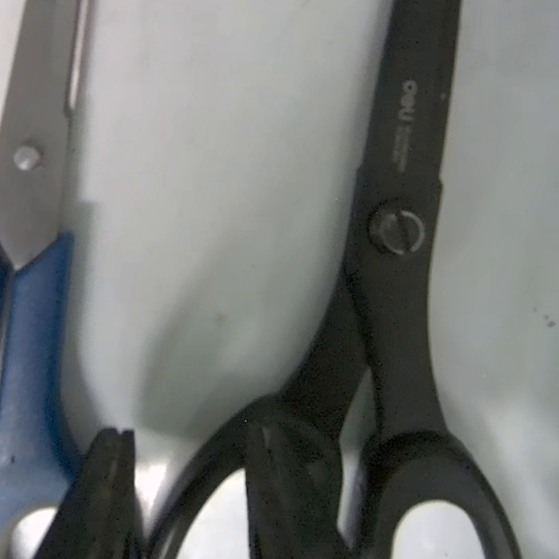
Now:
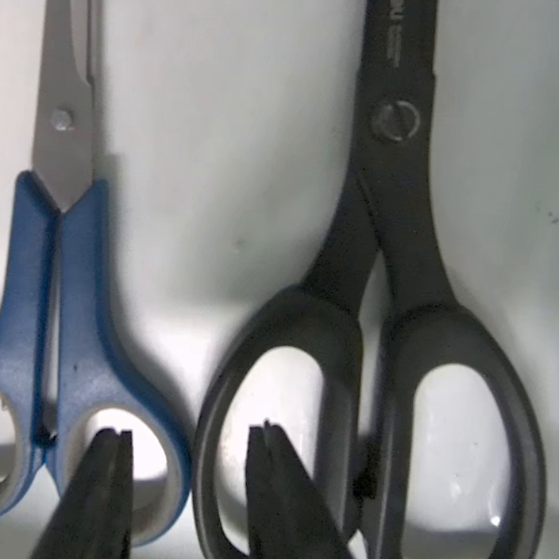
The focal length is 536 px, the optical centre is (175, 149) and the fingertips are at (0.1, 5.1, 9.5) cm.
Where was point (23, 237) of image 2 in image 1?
out of view
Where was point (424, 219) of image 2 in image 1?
[419, 341]
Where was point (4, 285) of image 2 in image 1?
out of view
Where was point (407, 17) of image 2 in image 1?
[417, 118]
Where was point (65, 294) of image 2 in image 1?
[8, 368]
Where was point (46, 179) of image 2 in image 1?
out of view
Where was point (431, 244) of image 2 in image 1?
[425, 366]
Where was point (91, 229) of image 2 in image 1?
[49, 292]
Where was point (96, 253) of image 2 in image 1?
[53, 322]
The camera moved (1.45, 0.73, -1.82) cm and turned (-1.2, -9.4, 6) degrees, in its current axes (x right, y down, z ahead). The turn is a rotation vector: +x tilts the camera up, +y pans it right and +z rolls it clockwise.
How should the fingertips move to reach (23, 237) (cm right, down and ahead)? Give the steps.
Match in image 1: out of view, so can't triangulate
Depth: about 11.6 cm
Right of the camera = (x - centre x) * depth / focal length = (23 - 175) * 11.6 / 536 = -3.3 cm
Down from the camera = (y - centre y) * depth / focal length = (237 - 149) * 11.6 / 536 = 1.9 cm
Offset = (right, down, depth) - fingertips = (-3.3, 1.9, 11.6) - (0.1, 5.1, 9.5) = (-3.4, -3.2, 2.1) cm
Between the fingers? no
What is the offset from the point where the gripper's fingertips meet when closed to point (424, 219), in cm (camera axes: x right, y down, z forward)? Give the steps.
Match in image 1: (419, 341)
Lens distortion: small
Corrected for the turn = (419, 341) rotated by (1.2, 9.4, -6) degrees = (553, 313)
Disparity in x = 553 - 424 = 129 px
Pixels from centre = 553 - 175 = 378 px
Depth = (focal length * move right - pixels from centre * move ahead) / disparity = (536 * 1.45 - 378 * (-1.82)) / 129 = (777.2 - (-687.96)) / 129 = 1465.16 / 129 = 11.4 cm
Right of the camera = (x - centre x) * depth / focal length = (424 - 175) * 11.4 / 536 = 5.3 cm
Down from the camera = (y - centre y) * depth / focal length = (219 - 149) * 11.4 / 536 = 1.5 cm
Offset = (right, down, depth) - fingertips = (5.3, 1.5, 11.4) - (0.1, 5.1, 9.5) = (5.2, -3.6, 1.9) cm
Between the fingers? no
